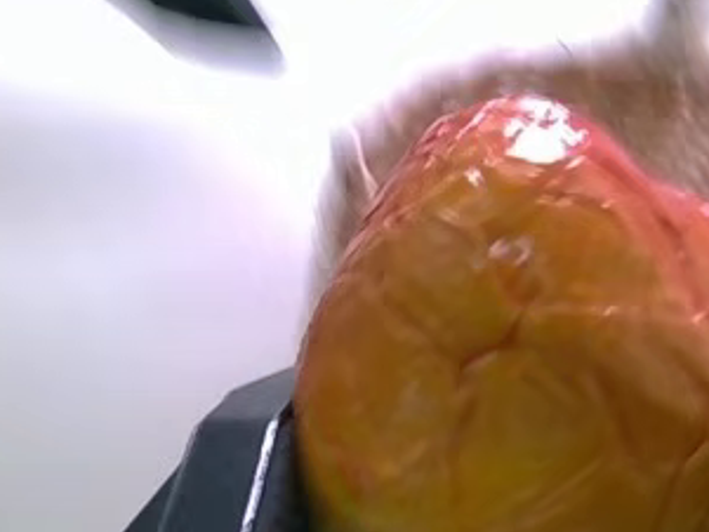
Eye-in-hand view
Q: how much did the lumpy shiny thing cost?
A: can't tell from the photo
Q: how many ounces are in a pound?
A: 16 ounces
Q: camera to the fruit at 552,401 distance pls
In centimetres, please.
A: 6.9
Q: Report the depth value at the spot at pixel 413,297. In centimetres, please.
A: 7.6
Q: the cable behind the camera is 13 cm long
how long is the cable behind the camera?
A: 13 cm
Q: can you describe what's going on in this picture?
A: a shiny, lumpy orange-yellow thing with a reddish top fills much of the right side, very close to the camera. behind it there's a blurry brownish patch and a bright white background. some dark, angular parts show at the bottom and top edges.
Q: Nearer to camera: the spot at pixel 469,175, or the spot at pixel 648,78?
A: spot at pixel 469,175
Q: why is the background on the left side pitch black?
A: it isn't black, the left side is mostly bright white.
